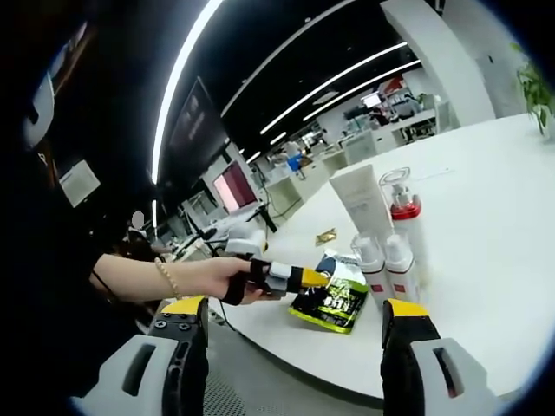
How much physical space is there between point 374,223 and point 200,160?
34.77 inches

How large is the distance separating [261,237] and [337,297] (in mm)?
172

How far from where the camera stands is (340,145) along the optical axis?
2.622m

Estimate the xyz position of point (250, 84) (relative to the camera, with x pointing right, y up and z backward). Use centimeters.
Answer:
(-75.4, 260.1, -285.7)

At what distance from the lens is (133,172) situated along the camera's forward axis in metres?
2.614

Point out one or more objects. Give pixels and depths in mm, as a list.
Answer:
- tall white tube [359,198]: 211 mm
- red collar [402,217]: 176 mm
- pouch [334,298]: 274 mm

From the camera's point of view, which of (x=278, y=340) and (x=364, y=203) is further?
(x=278, y=340)

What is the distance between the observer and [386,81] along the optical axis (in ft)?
12.084

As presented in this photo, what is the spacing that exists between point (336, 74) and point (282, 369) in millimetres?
5399

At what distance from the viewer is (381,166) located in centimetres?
80.6

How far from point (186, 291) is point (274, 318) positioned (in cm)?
17.8

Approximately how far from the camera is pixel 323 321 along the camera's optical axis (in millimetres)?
247

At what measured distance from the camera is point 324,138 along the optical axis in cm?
530.9

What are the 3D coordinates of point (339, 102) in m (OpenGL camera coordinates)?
(1.557, 3.485, -4.661)

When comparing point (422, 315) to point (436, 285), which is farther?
point (436, 285)

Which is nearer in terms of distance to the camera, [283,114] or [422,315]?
[422,315]

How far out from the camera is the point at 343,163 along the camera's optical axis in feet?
8.513

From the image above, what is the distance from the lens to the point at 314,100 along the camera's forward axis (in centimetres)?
462.6
